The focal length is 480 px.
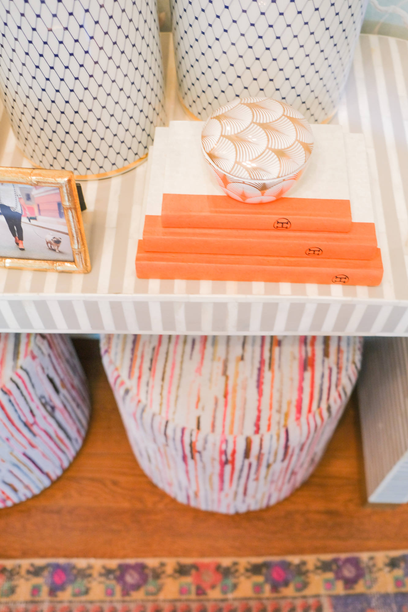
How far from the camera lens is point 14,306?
0.67 meters

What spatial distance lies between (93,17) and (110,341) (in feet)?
1.95

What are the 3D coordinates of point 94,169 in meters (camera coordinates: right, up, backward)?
(-0.16, 0.20, -0.70)

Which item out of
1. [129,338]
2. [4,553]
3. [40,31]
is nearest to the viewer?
[40,31]

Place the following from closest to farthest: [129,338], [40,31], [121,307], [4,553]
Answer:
[40,31], [121,307], [129,338], [4,553]

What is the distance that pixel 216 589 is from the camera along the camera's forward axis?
3.61ft

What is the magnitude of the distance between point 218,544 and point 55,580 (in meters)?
0.39

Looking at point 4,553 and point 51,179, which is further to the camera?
point 4,553

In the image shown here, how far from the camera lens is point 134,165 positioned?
2.39 feet

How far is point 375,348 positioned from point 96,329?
774 mm

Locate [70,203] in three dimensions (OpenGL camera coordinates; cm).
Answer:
(-16, 13, -58)

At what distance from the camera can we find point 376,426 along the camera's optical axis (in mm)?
1153

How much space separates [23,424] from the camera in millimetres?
1014

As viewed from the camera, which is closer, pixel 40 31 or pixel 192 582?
pixel 40 31

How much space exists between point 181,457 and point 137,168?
57 cm

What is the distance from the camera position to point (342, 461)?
1264 millimetres

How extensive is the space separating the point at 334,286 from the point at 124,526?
0.86 m

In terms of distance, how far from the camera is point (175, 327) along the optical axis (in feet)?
2.31

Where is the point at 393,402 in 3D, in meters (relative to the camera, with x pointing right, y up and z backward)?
(0.42, -0.21, -1.06)

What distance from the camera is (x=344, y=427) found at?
1310mm

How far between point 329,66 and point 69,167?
39 centimetres

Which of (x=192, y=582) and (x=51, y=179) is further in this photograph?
(x=192, y=582)

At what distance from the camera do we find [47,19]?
0.53 m
